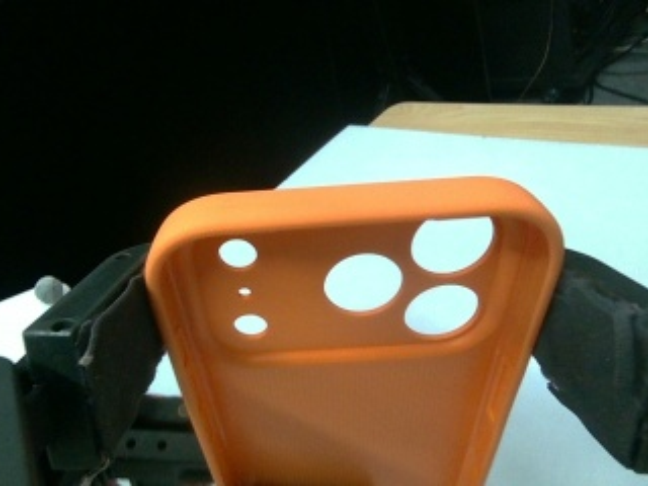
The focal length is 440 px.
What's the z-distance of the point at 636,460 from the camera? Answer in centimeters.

7.1 cm.

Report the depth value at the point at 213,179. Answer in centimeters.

111.6 cm.

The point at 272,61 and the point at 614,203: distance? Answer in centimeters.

103.8 cm.

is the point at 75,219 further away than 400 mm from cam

Yes.

